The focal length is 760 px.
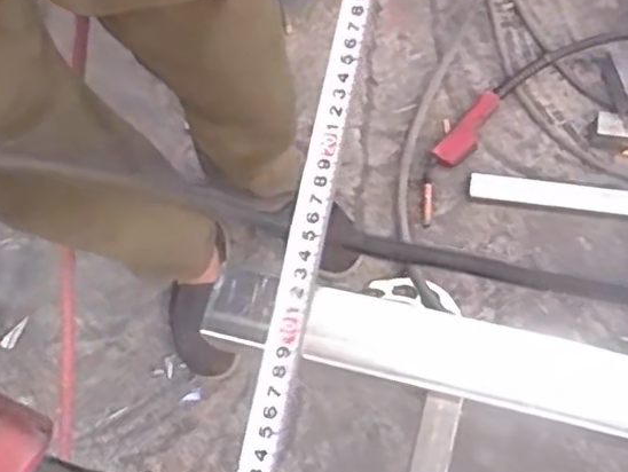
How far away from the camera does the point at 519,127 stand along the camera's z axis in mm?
1214

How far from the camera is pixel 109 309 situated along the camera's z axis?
116.1 cm

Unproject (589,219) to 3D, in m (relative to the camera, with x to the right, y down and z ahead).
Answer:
(0.431, -0.026, 1.160)

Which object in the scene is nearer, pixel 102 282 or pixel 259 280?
pixel 259 280

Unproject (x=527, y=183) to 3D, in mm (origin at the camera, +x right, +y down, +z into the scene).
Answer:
(338, -82, 1179)

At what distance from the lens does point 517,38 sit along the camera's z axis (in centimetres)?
126.0

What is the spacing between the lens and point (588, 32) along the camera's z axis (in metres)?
1.254

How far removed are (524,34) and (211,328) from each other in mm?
1039

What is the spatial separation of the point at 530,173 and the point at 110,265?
67.0 centimetres

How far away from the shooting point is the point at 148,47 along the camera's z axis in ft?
2.199

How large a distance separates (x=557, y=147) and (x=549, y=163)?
0.102ft

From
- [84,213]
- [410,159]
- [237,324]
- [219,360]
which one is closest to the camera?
[237,324]

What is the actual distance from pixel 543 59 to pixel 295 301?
1000 millimetres

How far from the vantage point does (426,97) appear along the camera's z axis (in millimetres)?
1229

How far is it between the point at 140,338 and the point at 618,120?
2.645 feet

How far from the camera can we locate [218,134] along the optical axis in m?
0.869

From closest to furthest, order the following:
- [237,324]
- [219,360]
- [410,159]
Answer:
1. [237,324]
2. [219,360]
3. [410,159]

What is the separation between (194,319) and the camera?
1.114 m

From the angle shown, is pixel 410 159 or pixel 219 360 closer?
pixel 219 360

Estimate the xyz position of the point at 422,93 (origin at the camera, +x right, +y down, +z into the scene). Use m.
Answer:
(0.177, -0.232, 1.232)

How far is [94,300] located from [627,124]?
0.863 metres

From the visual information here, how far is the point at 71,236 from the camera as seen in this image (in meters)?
0.869

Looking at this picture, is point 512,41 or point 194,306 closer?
point 194,306
